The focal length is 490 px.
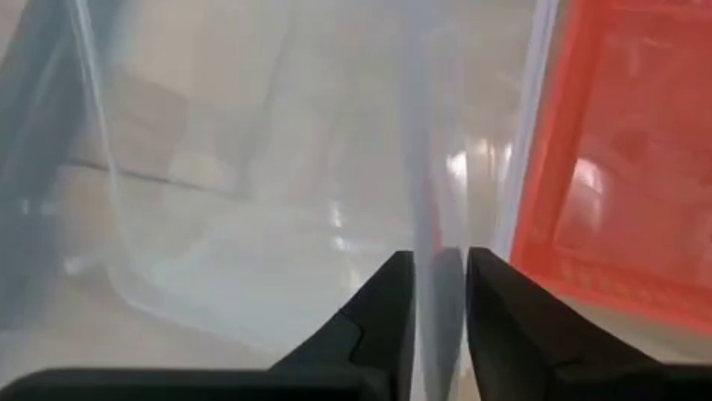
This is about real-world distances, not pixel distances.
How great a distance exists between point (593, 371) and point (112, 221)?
386mm

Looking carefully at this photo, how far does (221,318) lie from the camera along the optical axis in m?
0.337

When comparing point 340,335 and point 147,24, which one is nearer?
point 340,335

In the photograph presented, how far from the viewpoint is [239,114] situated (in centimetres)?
34.9

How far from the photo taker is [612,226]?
0.831ft

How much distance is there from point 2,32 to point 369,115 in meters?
0.357

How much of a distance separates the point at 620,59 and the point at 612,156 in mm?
56

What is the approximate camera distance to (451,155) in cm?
29.0

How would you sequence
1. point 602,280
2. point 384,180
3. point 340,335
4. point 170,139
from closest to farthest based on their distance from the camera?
point 340,335
point 602,280
point 384,180
point 170,139

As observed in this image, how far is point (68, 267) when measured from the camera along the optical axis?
39.0 cm

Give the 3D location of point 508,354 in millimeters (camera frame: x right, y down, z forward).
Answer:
(23, 23, 72)

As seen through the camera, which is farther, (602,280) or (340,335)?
(602,280)

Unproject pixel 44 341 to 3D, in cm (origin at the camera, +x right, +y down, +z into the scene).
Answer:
(-23.6, 10.7, 39.0)

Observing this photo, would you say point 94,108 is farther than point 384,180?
Yes

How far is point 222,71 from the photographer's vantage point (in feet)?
1.177

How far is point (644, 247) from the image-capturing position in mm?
247

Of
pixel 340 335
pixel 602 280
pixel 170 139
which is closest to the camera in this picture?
pixel 340 335

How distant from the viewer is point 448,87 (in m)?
0.294

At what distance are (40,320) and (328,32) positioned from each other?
311 mm

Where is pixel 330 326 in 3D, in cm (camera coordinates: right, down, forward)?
(-0.3, 1.8, 7.0)

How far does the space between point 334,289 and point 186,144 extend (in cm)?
15.6

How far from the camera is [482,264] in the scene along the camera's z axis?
0.308 feet

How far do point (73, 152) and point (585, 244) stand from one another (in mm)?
383
